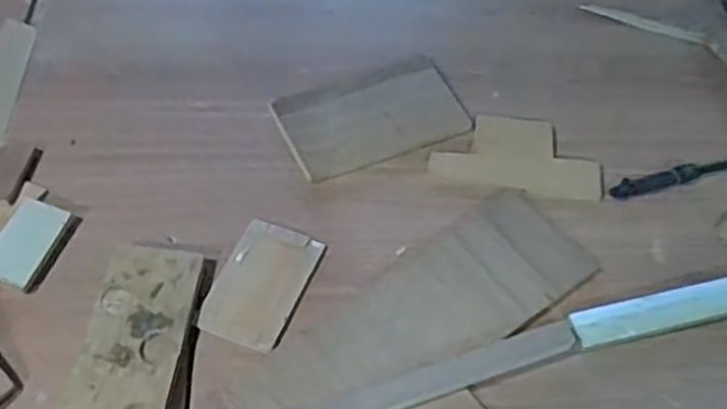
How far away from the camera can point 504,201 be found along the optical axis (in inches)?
34.38

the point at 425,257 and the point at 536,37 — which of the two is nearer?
the point at 425,257

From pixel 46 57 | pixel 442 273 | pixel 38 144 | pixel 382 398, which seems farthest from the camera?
pixel 46 57

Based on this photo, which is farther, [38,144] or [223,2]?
[223,2]

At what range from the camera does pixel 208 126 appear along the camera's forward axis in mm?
924

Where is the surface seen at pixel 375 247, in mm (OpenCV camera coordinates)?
(13, 46, 828)

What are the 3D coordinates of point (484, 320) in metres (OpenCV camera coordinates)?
(0.121, 0.117, 0.779)

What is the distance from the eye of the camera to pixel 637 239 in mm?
840

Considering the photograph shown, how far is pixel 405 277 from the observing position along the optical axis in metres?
0.81

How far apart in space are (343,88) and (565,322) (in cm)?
38.7

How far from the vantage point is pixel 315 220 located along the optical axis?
2.798ft

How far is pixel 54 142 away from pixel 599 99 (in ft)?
2.19

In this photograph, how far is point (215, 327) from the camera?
76.5 cm

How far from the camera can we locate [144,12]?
104.8 cm

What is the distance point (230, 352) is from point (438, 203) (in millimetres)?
282

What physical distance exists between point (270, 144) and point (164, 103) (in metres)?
0.15

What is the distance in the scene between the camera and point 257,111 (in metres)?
0.94

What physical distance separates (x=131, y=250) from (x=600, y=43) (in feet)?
2.18

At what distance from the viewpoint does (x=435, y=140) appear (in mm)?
923

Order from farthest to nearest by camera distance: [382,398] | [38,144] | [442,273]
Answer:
[38,144], [442,273], [382,398]

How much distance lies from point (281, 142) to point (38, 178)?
0.28 meters

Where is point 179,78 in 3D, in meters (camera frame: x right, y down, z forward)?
(-0.230, -0.157, 0.971)
